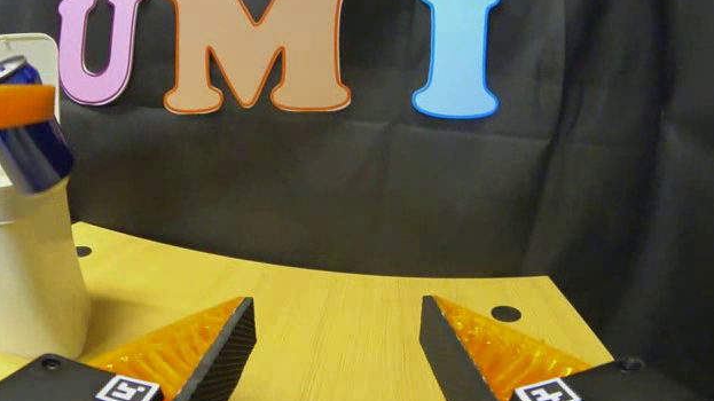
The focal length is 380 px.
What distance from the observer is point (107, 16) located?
583 mm

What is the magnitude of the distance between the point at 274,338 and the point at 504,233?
1.571 ft

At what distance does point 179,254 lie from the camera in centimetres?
69.8

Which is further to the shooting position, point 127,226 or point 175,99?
point 127,226

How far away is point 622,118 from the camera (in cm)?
61.4

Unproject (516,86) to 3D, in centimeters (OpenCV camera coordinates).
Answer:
(29.3, -22.9, 61.4)

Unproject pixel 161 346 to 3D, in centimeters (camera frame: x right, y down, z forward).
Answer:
(-6.3, 5.7, 10.4)

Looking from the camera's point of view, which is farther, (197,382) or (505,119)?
(505,119)

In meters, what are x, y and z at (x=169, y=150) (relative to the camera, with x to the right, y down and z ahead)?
(-0.372, -0.108, 0.678)

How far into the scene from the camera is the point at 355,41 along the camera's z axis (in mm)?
604

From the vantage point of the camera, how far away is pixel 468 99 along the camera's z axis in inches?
24.67

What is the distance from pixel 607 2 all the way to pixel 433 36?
1.339 feet

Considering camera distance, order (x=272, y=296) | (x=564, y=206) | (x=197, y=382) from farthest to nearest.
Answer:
1. (x=564, y=206)
2. (x=272, y=296)
3. (x=197, y=382)

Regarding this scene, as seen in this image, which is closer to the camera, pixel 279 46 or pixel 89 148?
pixel 279 46

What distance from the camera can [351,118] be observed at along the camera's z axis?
0.647 m

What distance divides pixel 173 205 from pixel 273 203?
22.1cm

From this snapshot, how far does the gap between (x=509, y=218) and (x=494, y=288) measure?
0.510ft

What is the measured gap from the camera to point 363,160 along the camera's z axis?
2.198ft

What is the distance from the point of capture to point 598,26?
1.846ft

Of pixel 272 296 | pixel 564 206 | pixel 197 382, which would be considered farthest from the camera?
pixel 564 206

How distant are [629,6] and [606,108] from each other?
27.4 cm

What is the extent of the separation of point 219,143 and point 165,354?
24.80 inches

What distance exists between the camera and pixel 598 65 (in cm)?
58.7
